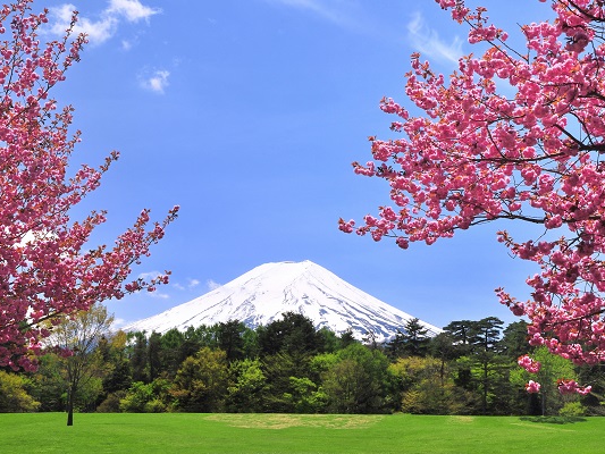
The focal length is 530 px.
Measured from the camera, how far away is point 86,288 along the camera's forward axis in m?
9.50

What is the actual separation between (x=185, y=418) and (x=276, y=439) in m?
13.2

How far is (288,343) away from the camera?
57846 mm

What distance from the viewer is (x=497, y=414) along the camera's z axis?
5179 centimetres

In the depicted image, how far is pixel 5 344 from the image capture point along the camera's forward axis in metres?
9.88

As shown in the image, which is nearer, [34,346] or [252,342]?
[34,346]

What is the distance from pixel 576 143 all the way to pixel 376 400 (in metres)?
46.4

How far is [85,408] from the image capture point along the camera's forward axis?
57153 millimetres

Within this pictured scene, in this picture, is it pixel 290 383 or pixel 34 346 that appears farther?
pixel 290 383

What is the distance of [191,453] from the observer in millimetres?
21240

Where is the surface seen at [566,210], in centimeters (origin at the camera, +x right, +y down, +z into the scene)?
(297, -18, 593)

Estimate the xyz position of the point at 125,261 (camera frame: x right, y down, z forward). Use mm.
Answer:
(-3436, 671, 10277)

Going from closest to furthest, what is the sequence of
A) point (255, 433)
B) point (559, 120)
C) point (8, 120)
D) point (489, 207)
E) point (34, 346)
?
point (559, 120) → point (489, 207) → point (8, 120) → point (34, 346) → point (255, 433)

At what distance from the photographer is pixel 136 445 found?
23.9m

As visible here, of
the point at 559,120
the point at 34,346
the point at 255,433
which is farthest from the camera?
the point at 255,433

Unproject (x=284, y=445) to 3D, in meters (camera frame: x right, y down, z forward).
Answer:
(-0.88, 10.60, 25.69)

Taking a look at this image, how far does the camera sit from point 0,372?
49.3 m

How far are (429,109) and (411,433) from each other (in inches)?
1170

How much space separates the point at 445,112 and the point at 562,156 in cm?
169

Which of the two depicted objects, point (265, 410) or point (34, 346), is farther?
point (265, 410)

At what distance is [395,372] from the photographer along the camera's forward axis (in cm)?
5396

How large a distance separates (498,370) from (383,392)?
1200 cm

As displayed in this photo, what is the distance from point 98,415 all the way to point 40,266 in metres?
37.3
